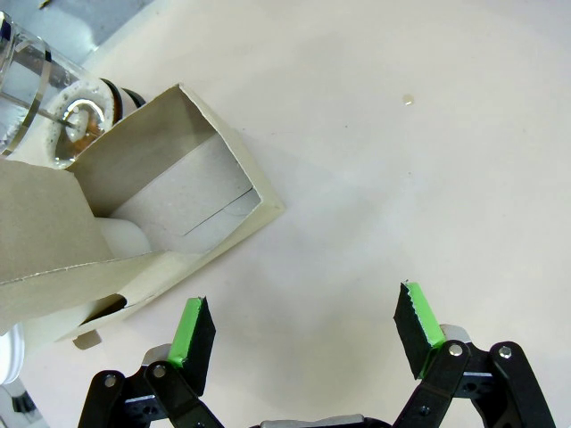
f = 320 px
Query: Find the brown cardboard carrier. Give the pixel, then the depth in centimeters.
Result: (169, 173), 25.3 cm
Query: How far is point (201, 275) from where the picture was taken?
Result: ~24.4 cm
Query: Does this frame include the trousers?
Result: no
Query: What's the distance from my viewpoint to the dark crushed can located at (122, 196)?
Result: not in frame
